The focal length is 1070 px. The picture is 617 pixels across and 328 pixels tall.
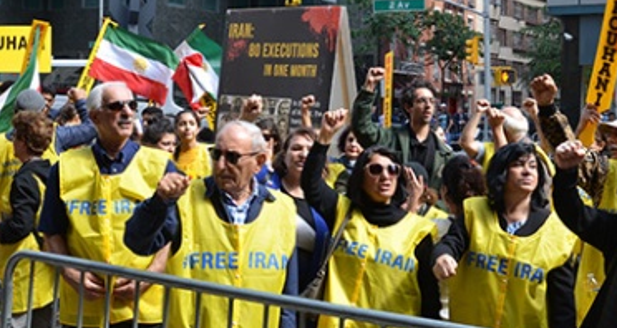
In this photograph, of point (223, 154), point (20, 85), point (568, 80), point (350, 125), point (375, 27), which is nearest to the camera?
point (223, 154)

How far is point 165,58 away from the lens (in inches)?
461

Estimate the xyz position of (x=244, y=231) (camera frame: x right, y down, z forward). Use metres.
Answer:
(-0.26, 0.28, 4.41)

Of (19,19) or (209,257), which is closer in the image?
(209,257)

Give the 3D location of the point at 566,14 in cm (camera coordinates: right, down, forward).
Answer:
(830, -483, 3408)

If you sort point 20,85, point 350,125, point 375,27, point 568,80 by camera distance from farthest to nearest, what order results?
point 375,27, point 568,80, point 20,85, point 350,125

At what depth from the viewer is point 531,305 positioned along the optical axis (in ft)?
14.4

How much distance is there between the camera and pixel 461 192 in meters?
5.33

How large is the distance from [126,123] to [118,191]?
321mm

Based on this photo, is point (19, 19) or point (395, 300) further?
point (19, 19)

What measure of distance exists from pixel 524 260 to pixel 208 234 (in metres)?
1.32

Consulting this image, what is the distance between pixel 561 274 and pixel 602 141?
3.80 m

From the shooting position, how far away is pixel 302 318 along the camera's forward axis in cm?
383

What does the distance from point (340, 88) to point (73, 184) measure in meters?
4.65

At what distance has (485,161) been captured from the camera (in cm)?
703

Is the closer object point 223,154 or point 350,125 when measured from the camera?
point 223,154

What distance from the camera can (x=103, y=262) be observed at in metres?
4.44

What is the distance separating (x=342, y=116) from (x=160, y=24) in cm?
4596

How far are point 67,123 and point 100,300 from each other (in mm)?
4468

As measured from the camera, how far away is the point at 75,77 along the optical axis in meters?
30.9

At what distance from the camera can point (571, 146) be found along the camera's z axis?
160 inches

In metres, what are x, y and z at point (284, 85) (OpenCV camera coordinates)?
(-0.21, -0.70, 9.48)

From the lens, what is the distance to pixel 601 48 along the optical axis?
602cm
